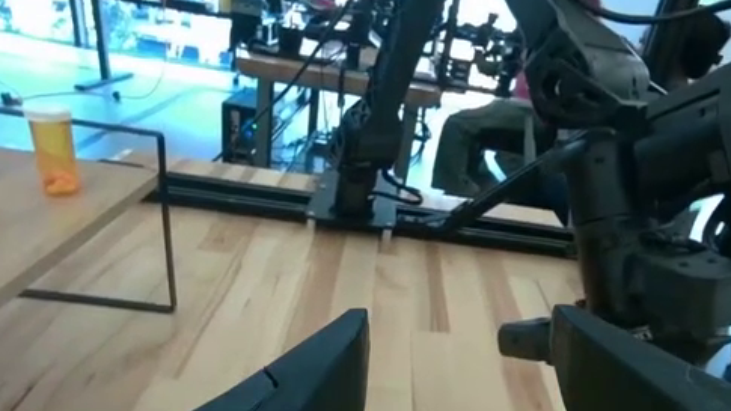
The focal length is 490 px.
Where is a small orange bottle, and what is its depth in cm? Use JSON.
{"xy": [50, 118], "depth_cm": 32.8}
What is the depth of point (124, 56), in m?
3.866
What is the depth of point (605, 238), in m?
0.316
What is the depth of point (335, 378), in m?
0.076
